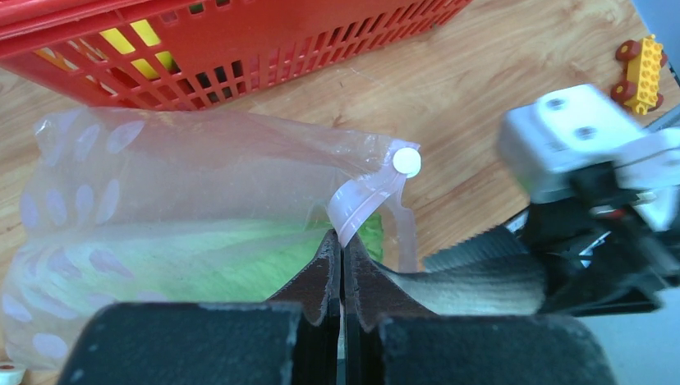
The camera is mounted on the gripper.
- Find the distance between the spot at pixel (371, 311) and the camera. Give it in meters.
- 0.073 m
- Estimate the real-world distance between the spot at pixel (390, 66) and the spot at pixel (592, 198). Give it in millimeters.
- 334 mm
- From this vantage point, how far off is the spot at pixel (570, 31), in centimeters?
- 49.6 cm
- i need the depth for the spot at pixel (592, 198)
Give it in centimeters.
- 13.7 cm
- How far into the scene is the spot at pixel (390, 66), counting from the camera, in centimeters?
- 43.1 cm
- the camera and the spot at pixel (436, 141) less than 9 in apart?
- no
